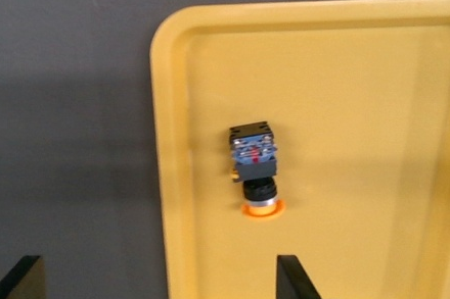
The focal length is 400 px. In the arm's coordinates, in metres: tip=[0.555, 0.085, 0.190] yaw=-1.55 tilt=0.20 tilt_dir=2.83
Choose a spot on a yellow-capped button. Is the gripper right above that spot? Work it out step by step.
Yellow-capped button: pixel (257, 164)
Where the gripper would land: (176, 142)
Error right in the picture: about 0.065 m
Error up in the picture: about -0.018 m
Picture right, in the arm's axes = (cos(yaw), sin(yaw)) = (cos(-1.55), sin(-1.55)) = (0.021, -1.000)
Picture up, in the arm's axes = (-sin(yaw), cos(yaw)) = (1.000, 0.021)
Move = error right * picture right + error up * picture up = 0.065 * (0.021, -1.000) + (-0.018) * (1.000, 0.021) = (-0.017, -0.065) m
Goal = tip + move = (0.555, 0.085) + (-0.017, -0.065) = (0.538, 0.020) m
Length of the move = sqrt((-0.017)^2 + (-0.065)^2) = 0.067 m
Lined up (within 0.02 m)? 0.067 >= 0.02, so no
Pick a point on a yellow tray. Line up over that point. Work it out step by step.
Yellow tray: pixel (360, 88)
Where the gripper would land: (176, 142)
Error right in the picture: about 0.150 m
Error up in the picture: about 0.039 m
Picture right, in the arm's axes = (cos(yaw), sin(yaw)) = (cos(-1.55), sin(-1.55)) = (0.021, -1.000)
Picture up, in the arm's axes = (-sin(yaw), cos(yaw)) = (1.000, 0.021)
Move = error right * picture right + error up * picture up = 0.150 * (0.021, -1.000) + 0.039 * (1.000, 0.021) = (0.042, -0.149) m
Goal = tip + move = (0.555, 0.085) + (0.042, -0.149) = (0.597, -0.064) m
Length of the move = sqrt(0.042^2 + (-0.149)^2) = 0.155 m
Lined up to begin with (within 0.02 m)? 0.155 >= 0.02, so no
